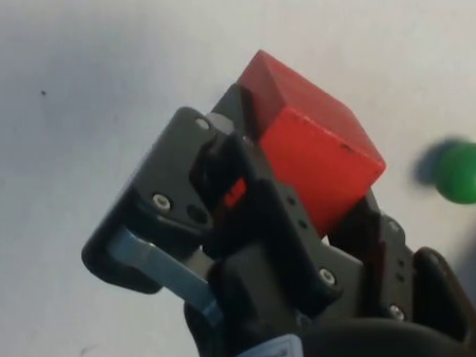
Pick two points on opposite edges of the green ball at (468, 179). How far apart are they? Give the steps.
Physical span ≈ 4.1 cm
Opposite edges: (468, 143), (468, 204)
Apparent span = 204 - 143 = 61 px
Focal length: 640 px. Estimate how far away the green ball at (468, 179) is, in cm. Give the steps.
Depth = focal length · physical span / apparent span = 640 · 4.1 / 61 = 43.0 cm
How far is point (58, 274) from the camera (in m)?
0.452
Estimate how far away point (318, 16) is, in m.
0.371
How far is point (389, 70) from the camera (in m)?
0.404
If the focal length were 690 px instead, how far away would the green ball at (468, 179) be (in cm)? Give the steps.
Depth = focal length · physical span / apparent span = 690 · 4.1 / 61 = 46.4 cm
